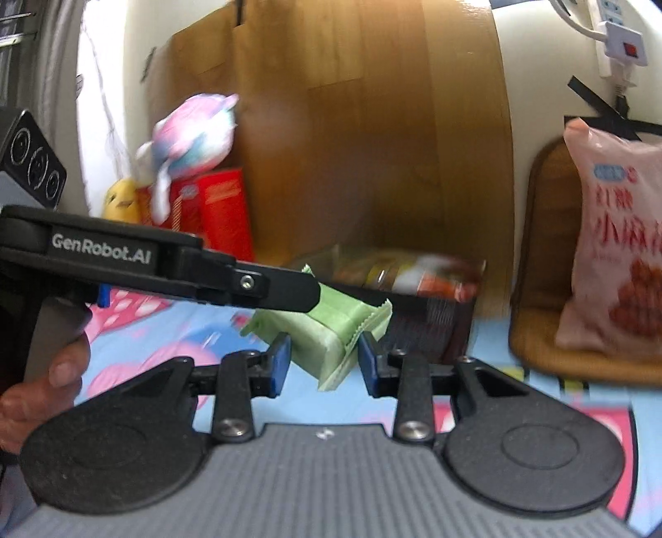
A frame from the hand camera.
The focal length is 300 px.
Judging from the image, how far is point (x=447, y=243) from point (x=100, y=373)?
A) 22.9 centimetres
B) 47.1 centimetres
B
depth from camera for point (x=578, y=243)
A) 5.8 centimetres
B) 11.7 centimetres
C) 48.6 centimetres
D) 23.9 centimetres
D
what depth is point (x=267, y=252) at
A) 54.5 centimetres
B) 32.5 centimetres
A
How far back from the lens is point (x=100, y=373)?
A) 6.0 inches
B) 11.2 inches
B
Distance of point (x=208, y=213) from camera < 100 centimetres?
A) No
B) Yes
B
